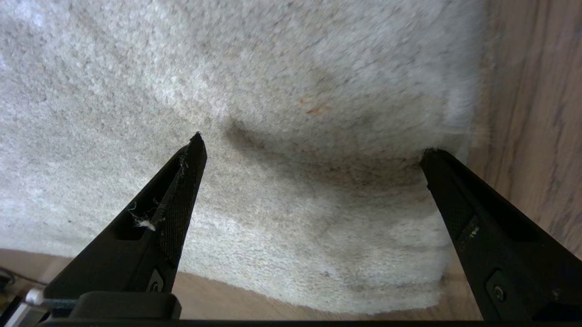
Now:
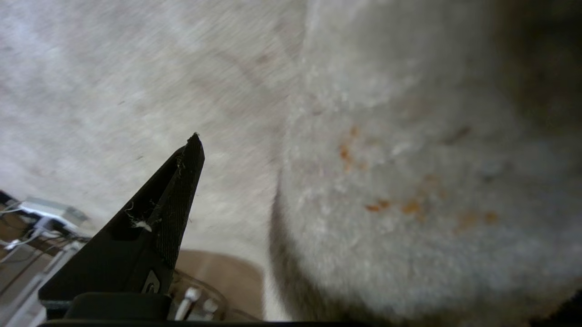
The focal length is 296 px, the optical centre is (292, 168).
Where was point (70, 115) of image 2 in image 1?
out of view
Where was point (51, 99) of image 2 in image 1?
out of view
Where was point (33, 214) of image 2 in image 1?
out of view
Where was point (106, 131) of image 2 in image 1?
out of view
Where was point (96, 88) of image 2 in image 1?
out of view
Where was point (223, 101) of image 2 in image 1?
out of view
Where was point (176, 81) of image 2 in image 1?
out of view
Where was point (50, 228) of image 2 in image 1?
out of view
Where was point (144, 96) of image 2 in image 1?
out of view
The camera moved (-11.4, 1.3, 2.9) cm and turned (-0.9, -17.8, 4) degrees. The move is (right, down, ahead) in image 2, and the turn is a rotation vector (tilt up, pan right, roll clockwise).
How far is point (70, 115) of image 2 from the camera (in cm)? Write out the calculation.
In image 1: out of view, so can't triangulate
Depth by eye ≈ 30.3 cm
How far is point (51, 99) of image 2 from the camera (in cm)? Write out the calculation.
In image 1: out of view, so can't triangulate
Depth by eye ≈ 29.1 cm
